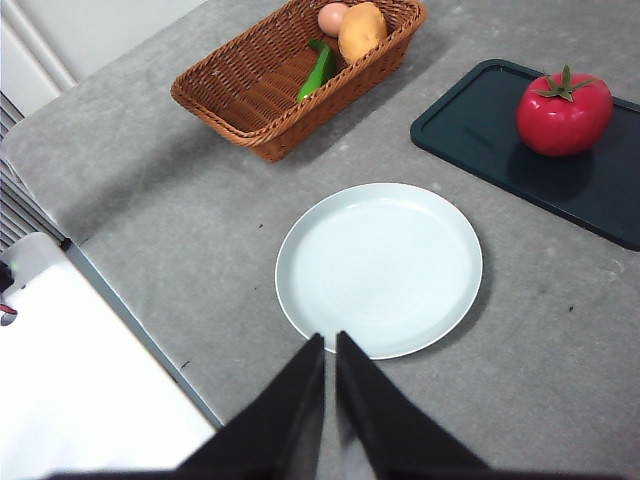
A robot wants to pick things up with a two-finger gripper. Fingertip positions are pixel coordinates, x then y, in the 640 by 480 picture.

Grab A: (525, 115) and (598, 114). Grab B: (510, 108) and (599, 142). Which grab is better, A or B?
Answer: B

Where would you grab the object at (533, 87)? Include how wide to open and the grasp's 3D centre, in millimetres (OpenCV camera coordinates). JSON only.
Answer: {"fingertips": [[510, 111], [615, 123]], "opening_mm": 90, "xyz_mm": [217, -114, 422]}

